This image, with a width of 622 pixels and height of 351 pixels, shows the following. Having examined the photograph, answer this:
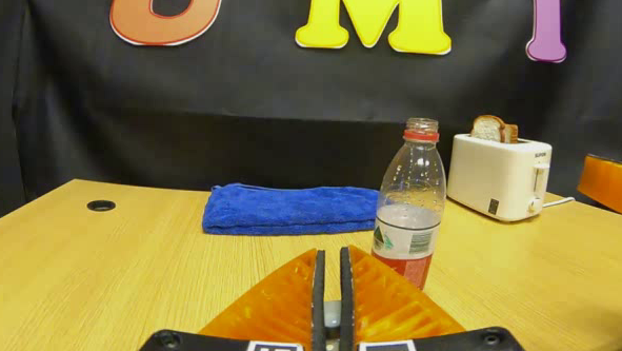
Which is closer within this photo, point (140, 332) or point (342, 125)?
point (140, 332)

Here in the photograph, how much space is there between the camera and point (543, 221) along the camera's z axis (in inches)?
20.70

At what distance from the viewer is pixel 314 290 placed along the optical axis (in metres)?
0.115

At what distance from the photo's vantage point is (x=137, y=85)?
0.617 metres

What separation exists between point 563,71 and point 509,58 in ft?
0.615

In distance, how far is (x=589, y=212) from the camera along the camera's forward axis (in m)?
0.539

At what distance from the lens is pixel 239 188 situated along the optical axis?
606mm

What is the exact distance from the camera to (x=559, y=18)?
1.988ft

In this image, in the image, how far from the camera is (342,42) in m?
0.631

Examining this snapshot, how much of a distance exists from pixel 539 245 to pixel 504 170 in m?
0.164

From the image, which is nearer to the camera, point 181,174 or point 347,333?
point 347,333

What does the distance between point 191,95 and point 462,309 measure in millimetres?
617

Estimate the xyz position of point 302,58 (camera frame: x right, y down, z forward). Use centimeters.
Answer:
(-1.9, -26.2, 63.3)

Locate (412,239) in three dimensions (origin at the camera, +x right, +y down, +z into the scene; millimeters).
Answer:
(82, 63, 267)

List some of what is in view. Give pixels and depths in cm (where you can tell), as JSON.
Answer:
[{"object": "white toaster", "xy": [503, 176], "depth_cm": 52.1}, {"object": "folded blue towel", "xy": [287, 208], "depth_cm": 53.8}, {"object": "bottle", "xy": [409, 208], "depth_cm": 26.4}, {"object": "wooden table", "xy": [87, 276], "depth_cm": 31.3}, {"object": "teapot lid", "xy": [327, 310]}]

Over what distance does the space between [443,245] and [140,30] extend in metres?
0.745

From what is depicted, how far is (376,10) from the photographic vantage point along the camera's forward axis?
0.614m

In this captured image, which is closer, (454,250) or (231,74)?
(454,250)
